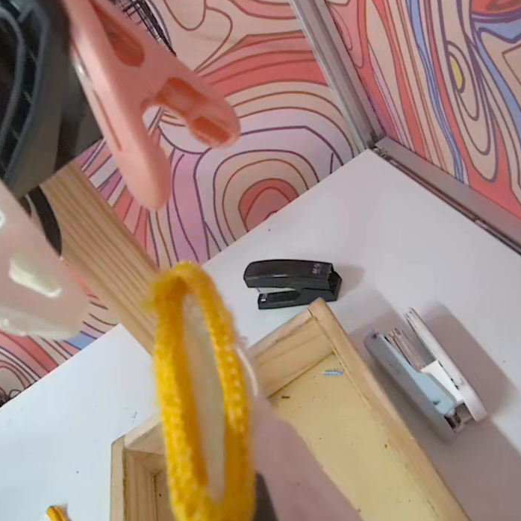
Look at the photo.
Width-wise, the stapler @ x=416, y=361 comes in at 42 mm.
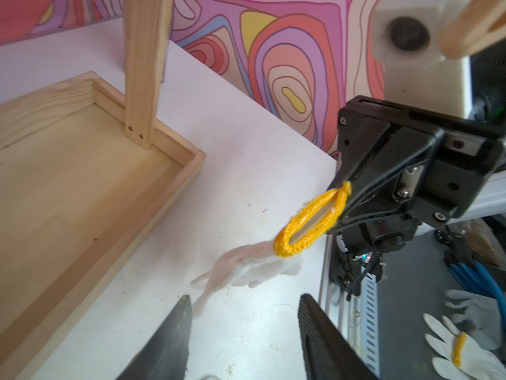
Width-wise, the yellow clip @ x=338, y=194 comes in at 20 mm.
